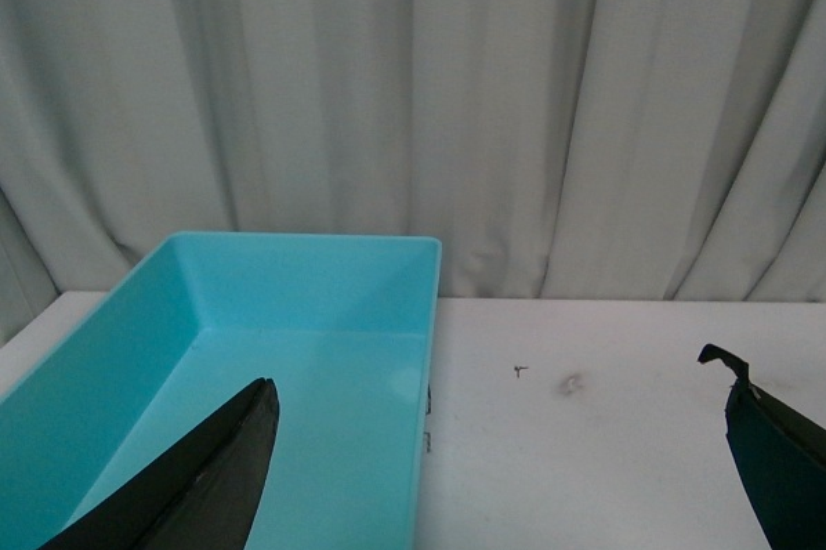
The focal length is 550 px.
Q: Compute the left/right, up/down and forward/back components of the move to the plain turquoise box @ (x=346, y=496), in the hand frame. Tell me briefly.
A: 2.9 inches left, 9.8 inches down and 6.5 inches forward, relative to the hand.
